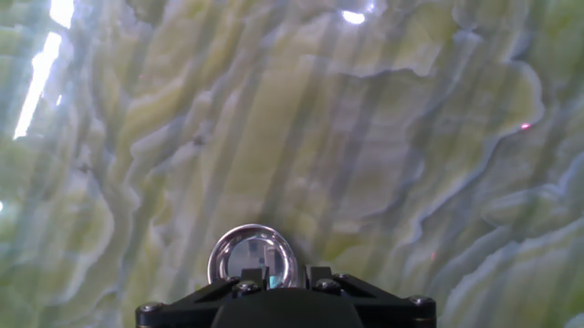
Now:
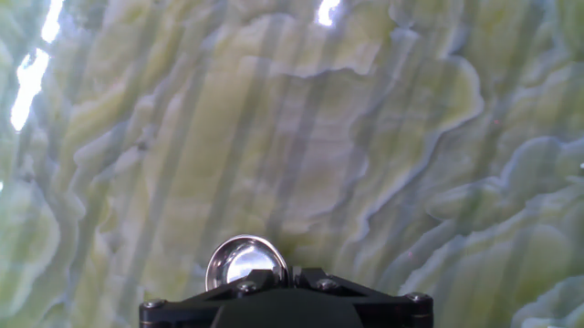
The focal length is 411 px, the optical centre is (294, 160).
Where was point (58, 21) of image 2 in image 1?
[119, 14]
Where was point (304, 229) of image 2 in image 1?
[355, 229]
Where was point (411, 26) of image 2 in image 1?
[474, 29]
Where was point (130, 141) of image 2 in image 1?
[186, 136]
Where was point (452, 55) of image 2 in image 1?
[514, 59]
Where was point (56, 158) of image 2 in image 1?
[112, 150]
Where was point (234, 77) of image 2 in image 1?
[292, 75]
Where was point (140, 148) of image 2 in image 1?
[197, 142]
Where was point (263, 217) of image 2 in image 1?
[315, 216]
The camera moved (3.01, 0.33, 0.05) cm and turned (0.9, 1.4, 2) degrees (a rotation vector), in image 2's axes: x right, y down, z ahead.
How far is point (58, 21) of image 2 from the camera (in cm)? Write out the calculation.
In image 1: (119, 14)
Lens distortion: small
Corrected for the turn = (119, 14) rotated by (-0.9, -1.4, -2) degrees = (103, 26)
Parallax in x = 103 - 58 = 45 px
Pixels from centre = 103 - 294 = -191 px
Depth = (focal length × move right - pixels from centre × move ahead) / parallax = (411 × 3.01 - (-191) × 0.05) / 45 = (1237.11 - (-9.55)) / 45 = 1246.66 / 45 = 27.7 cm
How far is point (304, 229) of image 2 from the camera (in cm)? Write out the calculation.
In image 1: (355, 229)
Lens distortion: small
Corrected for the turn = (355, 229) rotated by (-0.9, -1.4, -2) degrees = (347, 233)
Parallax in x = 347 - 304 = 43 px
Pixels from centre = 347 - 294 = 53 px
Depth = (focal length × move right - pixels from centre × move ahead) / parallax = (411 × 3.01 - 53 × 0.05) / 43 = (1237.11 - 2.65) / 43 = 1234.46 / 43 = 28.7 cm
